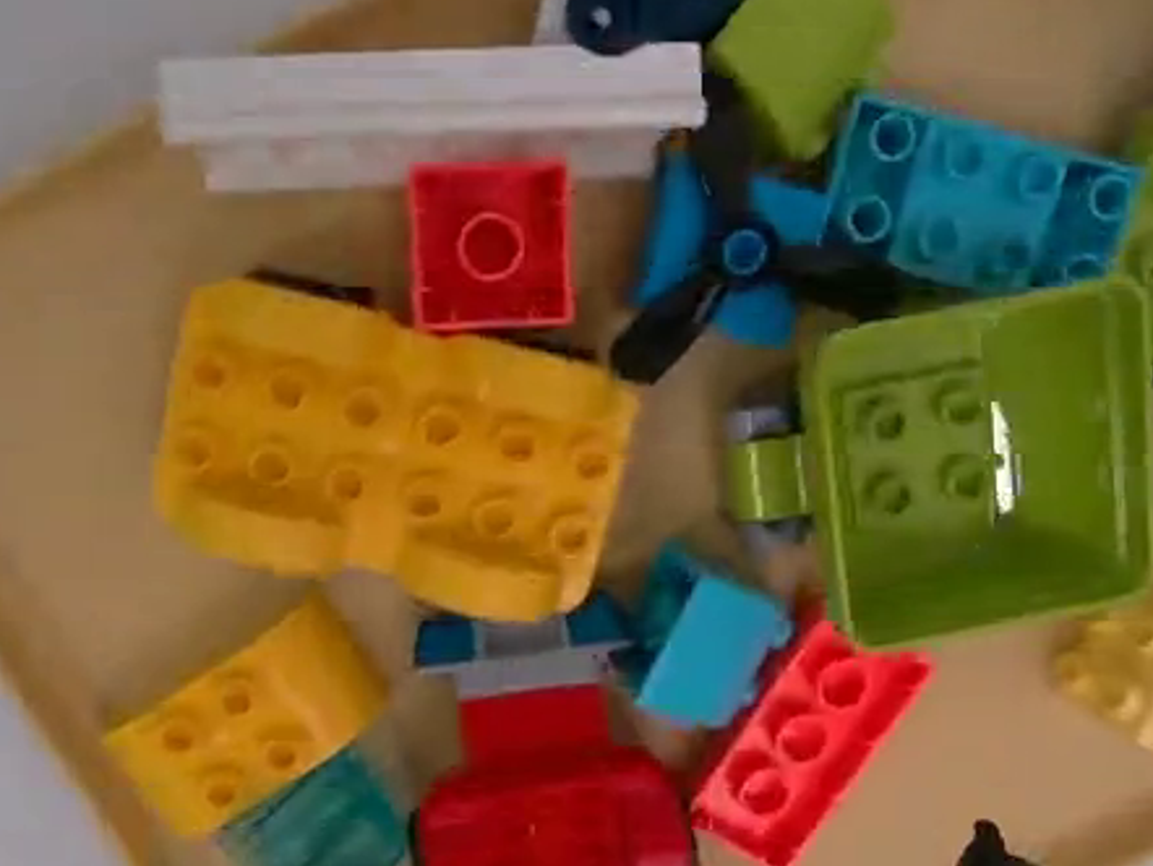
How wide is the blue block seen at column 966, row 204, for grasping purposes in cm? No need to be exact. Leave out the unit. 3
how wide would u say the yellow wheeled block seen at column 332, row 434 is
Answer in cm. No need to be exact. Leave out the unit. 5
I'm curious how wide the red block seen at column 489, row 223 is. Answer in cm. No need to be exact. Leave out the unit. 3
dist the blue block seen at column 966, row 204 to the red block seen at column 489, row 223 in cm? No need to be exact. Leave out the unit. 10
